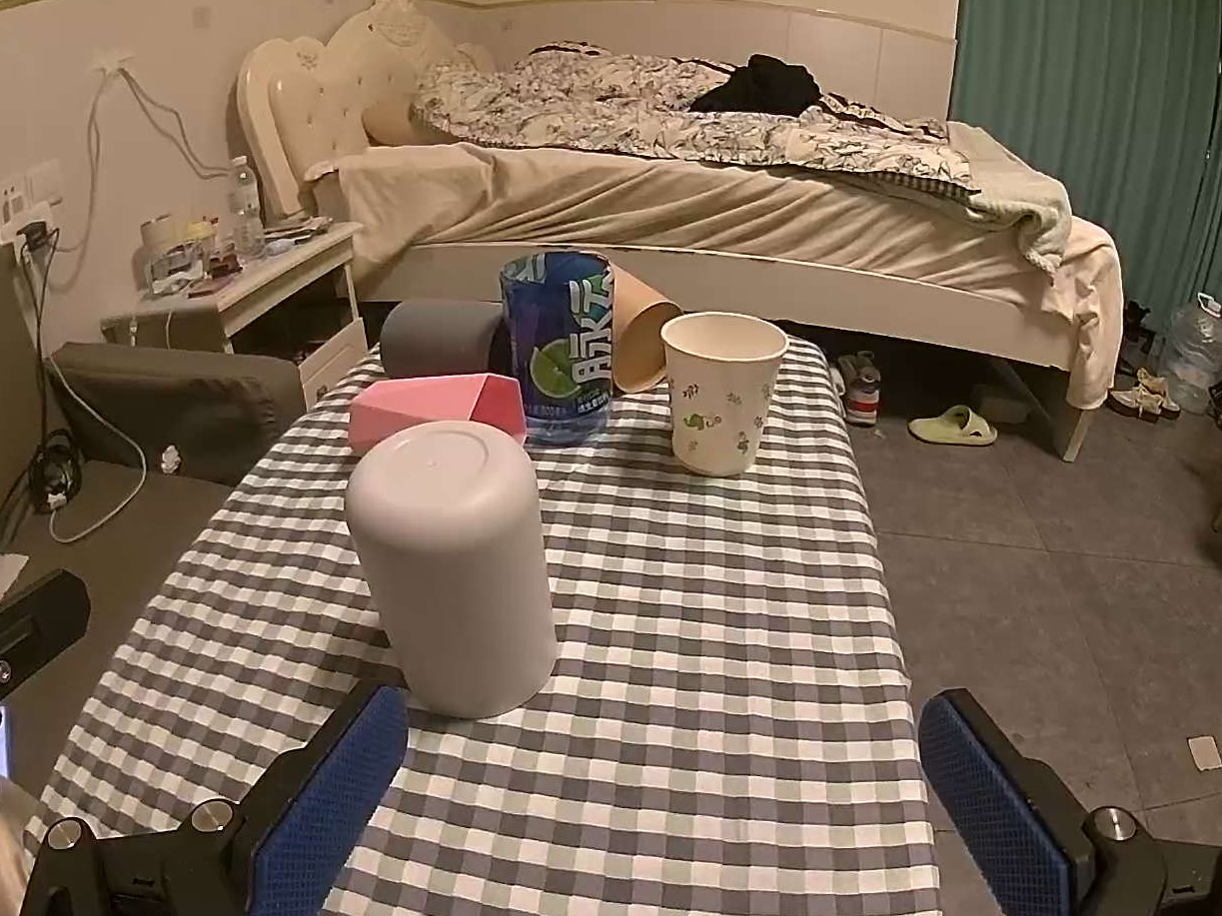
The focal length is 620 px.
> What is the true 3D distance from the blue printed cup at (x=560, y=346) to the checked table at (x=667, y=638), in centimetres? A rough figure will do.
The distance is about 18 cm.
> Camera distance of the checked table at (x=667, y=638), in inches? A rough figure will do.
11 in.
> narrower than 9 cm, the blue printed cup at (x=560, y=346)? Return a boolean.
true
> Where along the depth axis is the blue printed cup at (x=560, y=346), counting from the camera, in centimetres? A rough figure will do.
Depth: 34 cm.
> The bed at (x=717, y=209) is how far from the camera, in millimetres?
Around 1149 mm.
